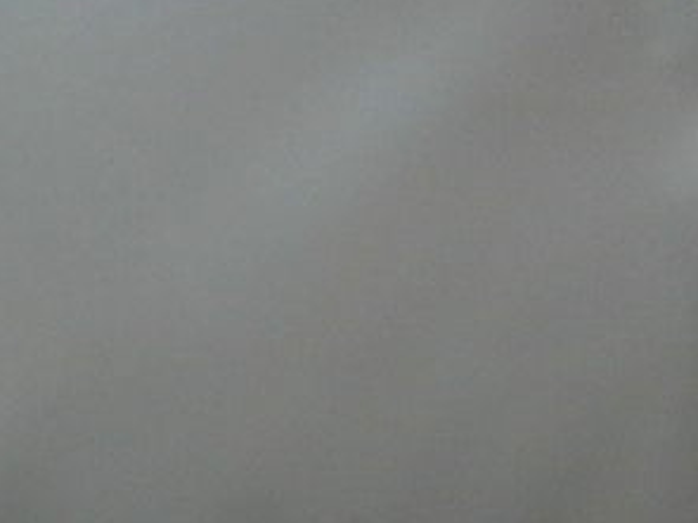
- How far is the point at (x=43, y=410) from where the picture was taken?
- 9.1 in.
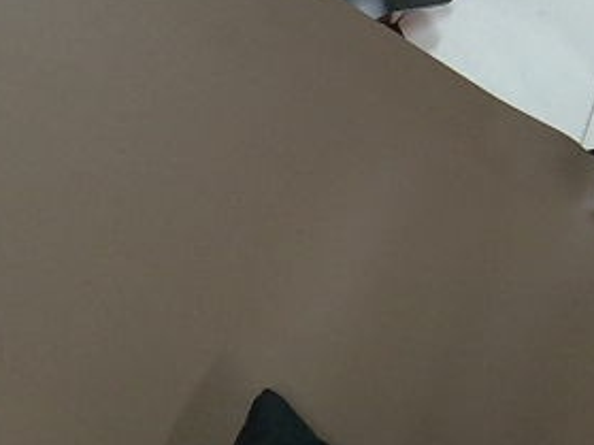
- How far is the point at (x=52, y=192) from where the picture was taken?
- 11.9 in.
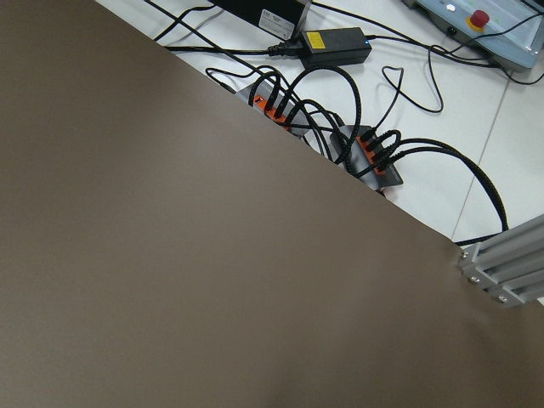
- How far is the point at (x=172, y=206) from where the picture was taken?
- 13.7 in.
